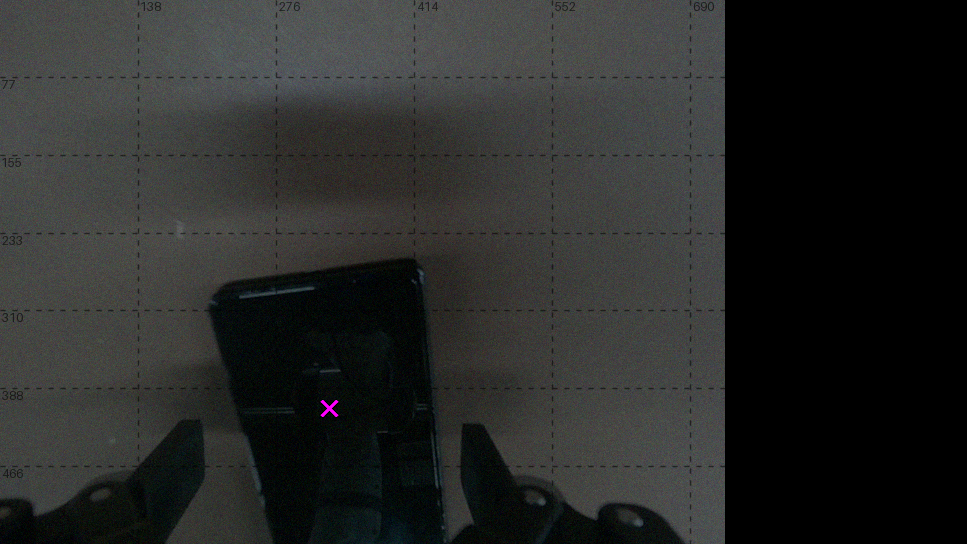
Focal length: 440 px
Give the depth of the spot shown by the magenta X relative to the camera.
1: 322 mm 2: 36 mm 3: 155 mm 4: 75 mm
3

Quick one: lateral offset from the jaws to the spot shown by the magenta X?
2 mm to the left

